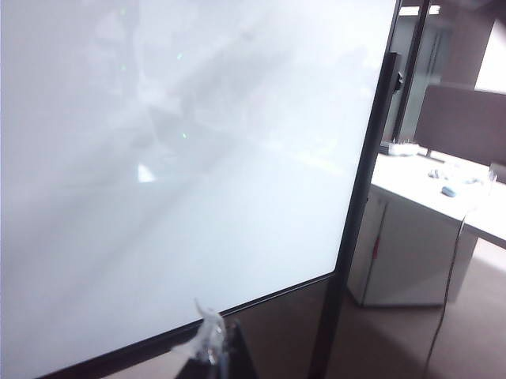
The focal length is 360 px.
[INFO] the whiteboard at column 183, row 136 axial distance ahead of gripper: 39.4 cm
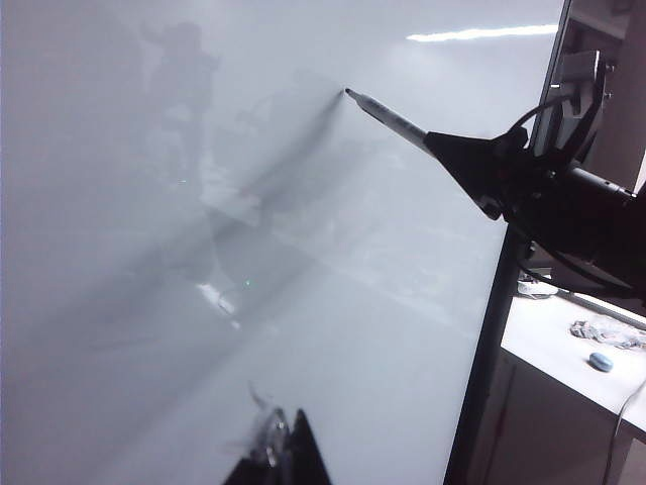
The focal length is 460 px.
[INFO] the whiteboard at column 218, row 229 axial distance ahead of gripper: 30.0 cm
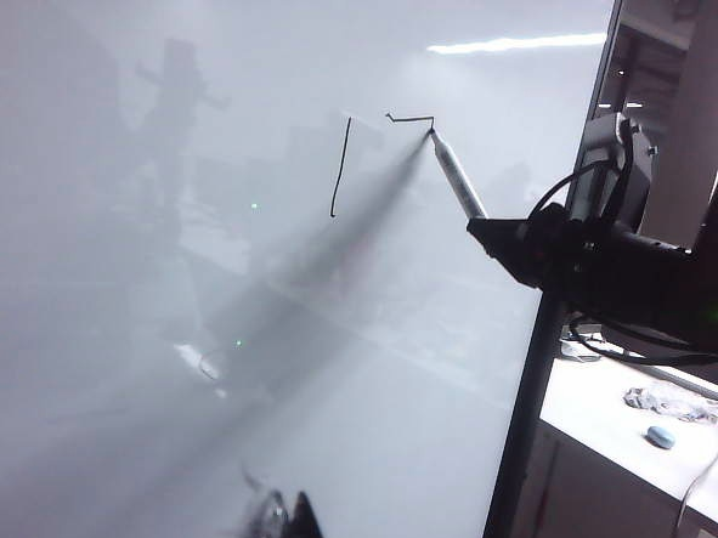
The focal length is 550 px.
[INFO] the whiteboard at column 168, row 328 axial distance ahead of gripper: 28.2 cm
